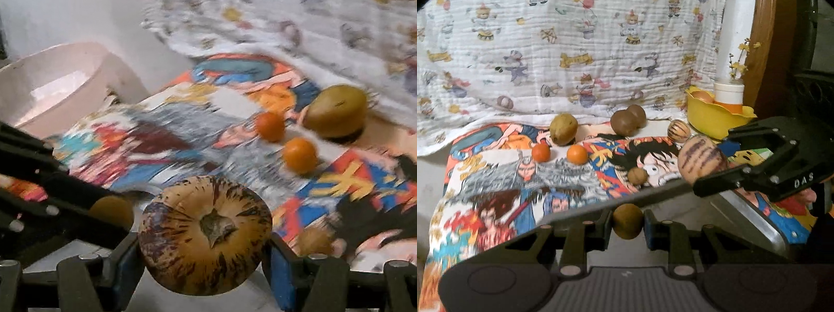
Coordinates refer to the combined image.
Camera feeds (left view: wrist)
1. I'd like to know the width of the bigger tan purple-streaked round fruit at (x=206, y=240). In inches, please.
1.8 in
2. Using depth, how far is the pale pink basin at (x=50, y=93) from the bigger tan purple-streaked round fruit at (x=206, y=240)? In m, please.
1.250 m
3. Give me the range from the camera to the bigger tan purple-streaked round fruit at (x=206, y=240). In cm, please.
12.2 cm
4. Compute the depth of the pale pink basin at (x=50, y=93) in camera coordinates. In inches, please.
48.2 in
